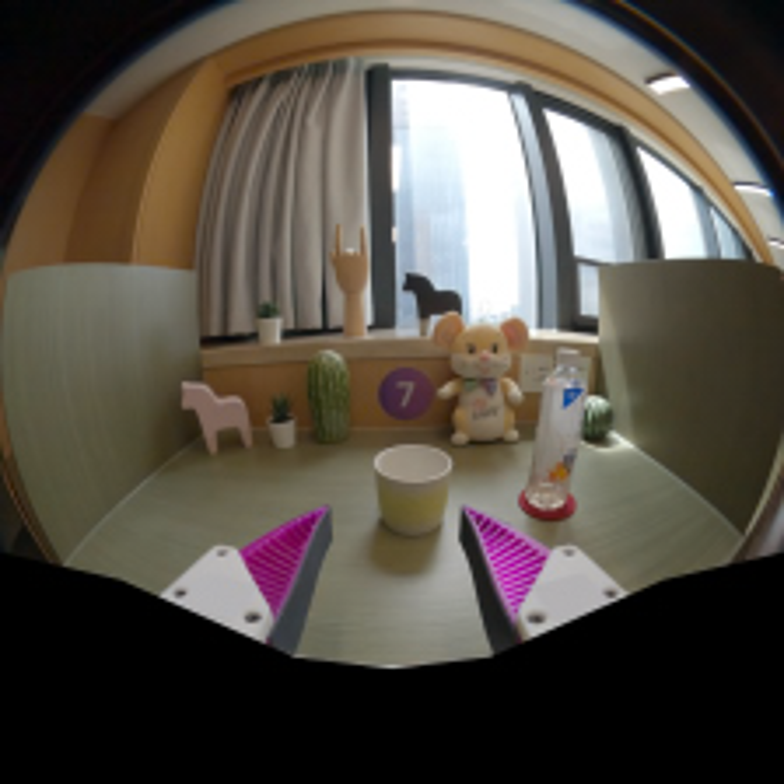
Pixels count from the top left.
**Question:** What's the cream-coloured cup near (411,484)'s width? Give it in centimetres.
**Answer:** 7.5 cm

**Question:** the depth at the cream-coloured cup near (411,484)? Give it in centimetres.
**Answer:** 31.8 cm

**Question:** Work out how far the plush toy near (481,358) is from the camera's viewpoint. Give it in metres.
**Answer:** 0.544 m

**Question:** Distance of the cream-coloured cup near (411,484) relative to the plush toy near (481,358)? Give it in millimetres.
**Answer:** 311 mm

